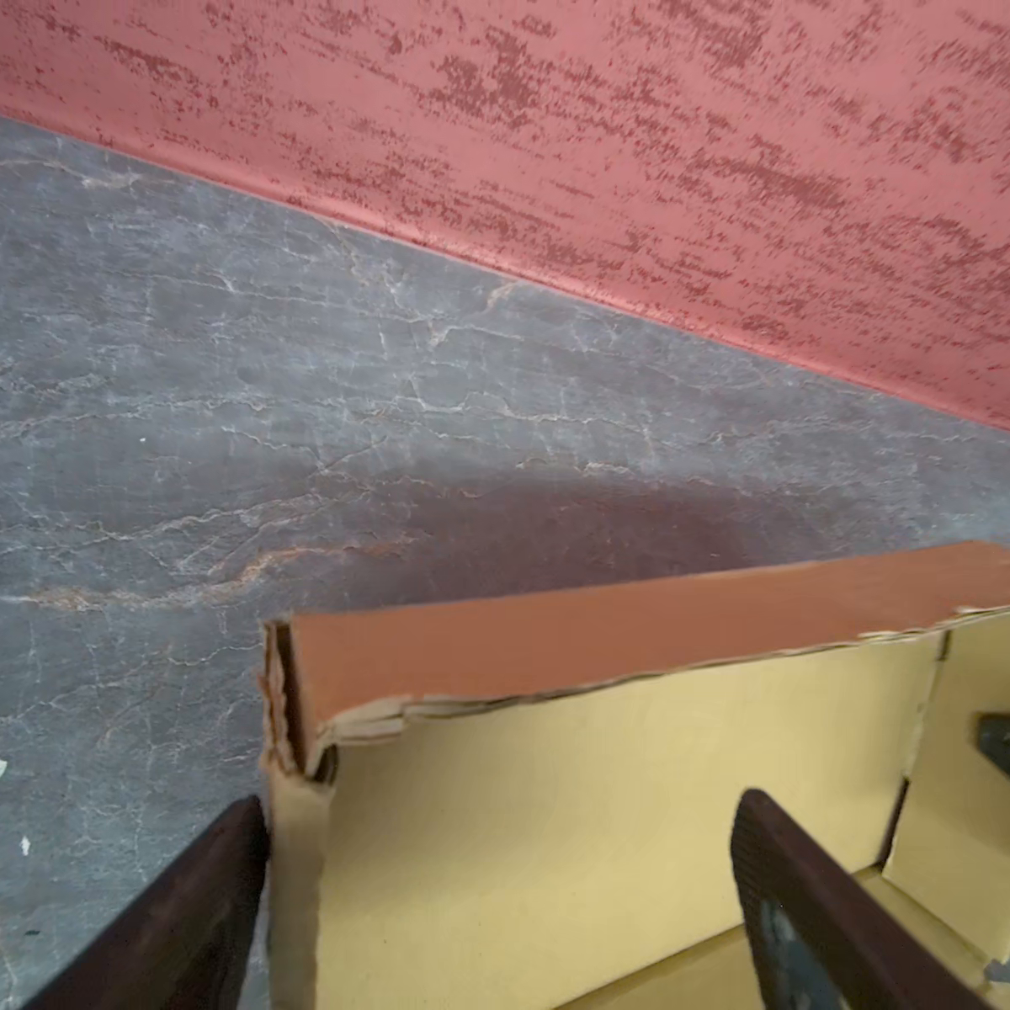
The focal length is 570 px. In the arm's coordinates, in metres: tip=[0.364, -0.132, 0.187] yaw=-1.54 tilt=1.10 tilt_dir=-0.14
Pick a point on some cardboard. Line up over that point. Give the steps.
Cardboard: pixel (451, 889)
Going straight down, the gripper lands at: (405, 866)
Offset right in the image ≈ 0.015 m
Offset up in the image ≈ -0.004 m
Image right, in the arm's axes = (cos(yaw), sin(yaw)) = (cos(-1.54), sin(-1.54)) = (0.031, -1.000)
Image up, in the arm's axes = (-sin(yaw), cos(yaw)) = (1.000, 0.031)
Move = offset right * image right + offset up * image up = 0.015 * (0.031, -1.000) + (-0.004) * (1.000, 0.031) = (-0.004, -0.015) m
Target = tip + move = (0.364, -0.132) + (-0.004, -0.015) = (0.360, -0.147) m
Length of the move = sqrt((-0.004)^2 + (-0.015)^2) = 0.016 m
Lined up before moving (within 0.02 m)? 0.016 < 0.02, so yes
